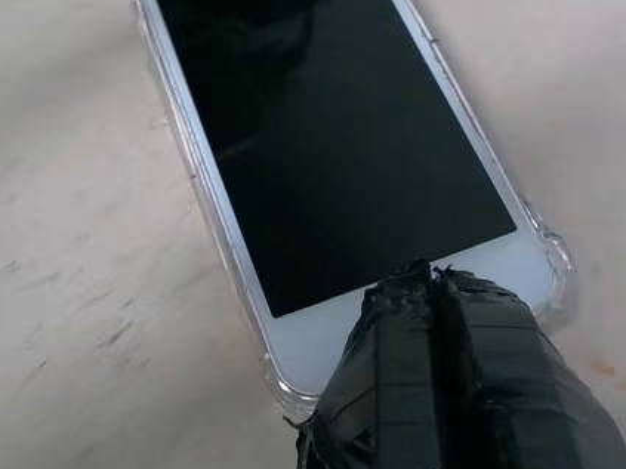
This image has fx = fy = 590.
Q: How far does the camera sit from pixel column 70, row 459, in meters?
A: 0.107 m
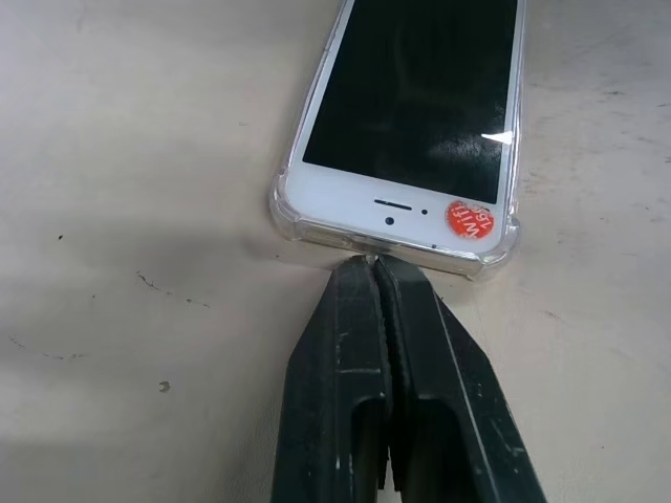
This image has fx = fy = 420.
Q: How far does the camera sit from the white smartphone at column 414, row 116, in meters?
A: 0.116 m
